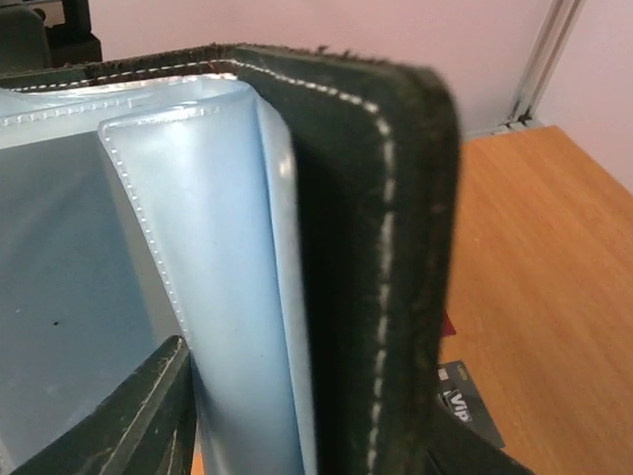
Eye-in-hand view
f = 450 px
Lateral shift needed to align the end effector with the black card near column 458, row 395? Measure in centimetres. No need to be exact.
19cm right or so.
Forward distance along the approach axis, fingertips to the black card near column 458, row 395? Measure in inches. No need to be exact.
9in.
